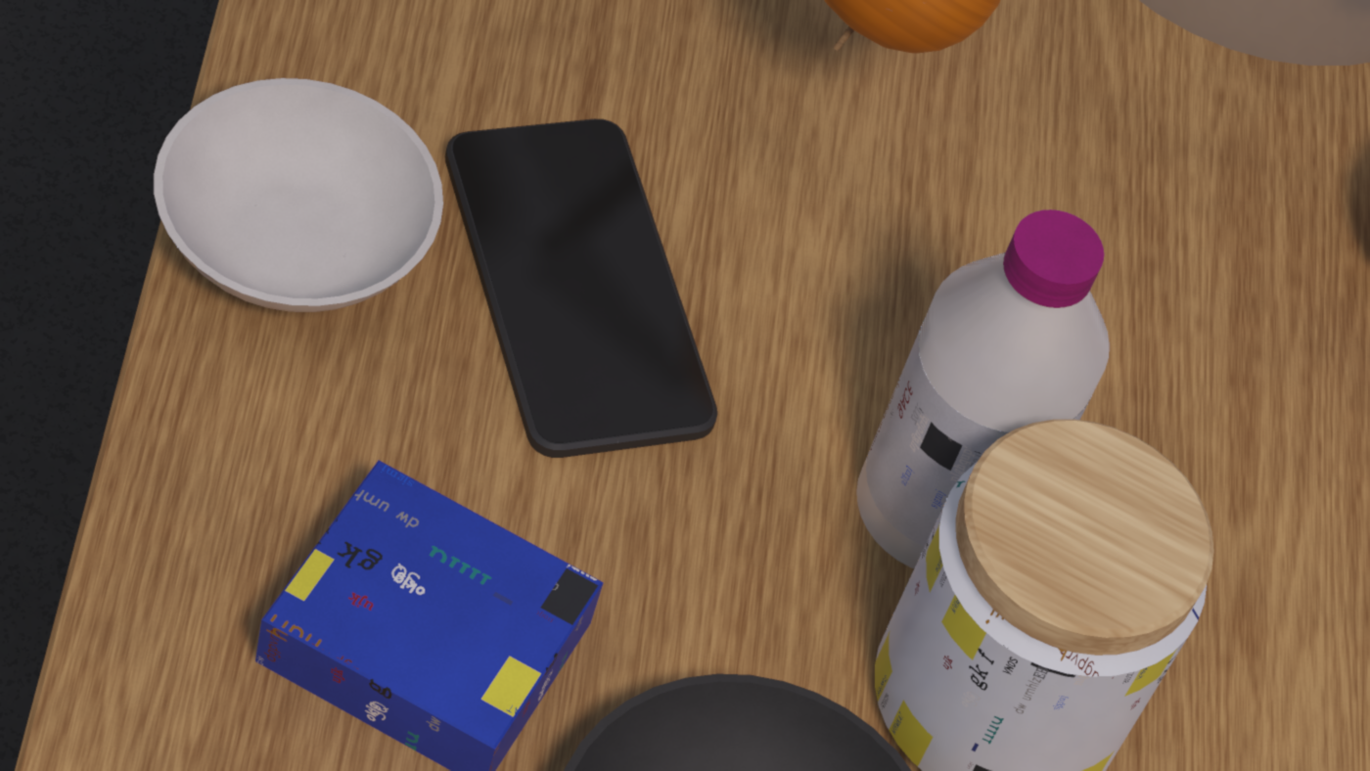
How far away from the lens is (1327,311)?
1233mm

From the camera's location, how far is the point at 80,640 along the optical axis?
3.444 ft

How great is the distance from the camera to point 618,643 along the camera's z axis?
1.09 metres

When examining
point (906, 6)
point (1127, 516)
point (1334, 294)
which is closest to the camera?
point (1127, 516)

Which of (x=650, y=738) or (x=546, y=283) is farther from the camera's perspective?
(x=546, y=283)

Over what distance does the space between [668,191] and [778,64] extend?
0.272 ft

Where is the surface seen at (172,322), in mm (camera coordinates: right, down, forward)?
(-181, -22, 1129)

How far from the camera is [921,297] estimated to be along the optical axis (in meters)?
1.20

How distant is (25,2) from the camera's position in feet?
6.55

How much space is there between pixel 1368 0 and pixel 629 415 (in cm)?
36.5

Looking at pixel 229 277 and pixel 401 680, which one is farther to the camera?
pixel 229 277

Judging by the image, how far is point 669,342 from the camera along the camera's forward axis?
1154mm

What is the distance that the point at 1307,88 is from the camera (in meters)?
1.30

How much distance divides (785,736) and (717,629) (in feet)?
0.18

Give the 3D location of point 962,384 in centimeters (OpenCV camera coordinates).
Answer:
(9.1, 0.0, 104.6)

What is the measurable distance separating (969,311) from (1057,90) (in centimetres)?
25.5

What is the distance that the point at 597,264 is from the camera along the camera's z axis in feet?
3.83

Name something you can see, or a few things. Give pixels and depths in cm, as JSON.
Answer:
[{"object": "phone", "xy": [579, 289], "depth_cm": 116.1}, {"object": "box", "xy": [428, 621], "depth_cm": 104.5}]
